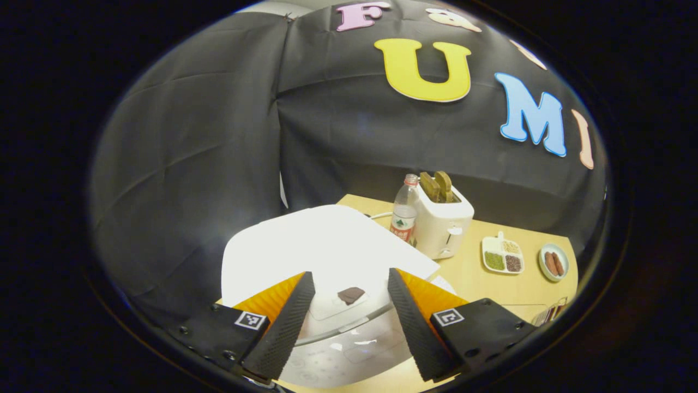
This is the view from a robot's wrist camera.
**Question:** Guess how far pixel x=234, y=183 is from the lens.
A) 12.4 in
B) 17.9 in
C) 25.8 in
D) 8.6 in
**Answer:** C

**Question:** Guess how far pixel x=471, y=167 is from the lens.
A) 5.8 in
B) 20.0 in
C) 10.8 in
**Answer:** B

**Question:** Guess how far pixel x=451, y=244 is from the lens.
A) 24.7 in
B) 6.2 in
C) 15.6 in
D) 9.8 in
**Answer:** C

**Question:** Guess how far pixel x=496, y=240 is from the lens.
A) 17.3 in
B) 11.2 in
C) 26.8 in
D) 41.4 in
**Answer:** A

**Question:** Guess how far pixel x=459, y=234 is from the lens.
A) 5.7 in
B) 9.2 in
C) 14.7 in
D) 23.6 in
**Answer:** C

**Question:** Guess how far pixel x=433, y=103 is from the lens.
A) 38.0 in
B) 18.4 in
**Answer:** B

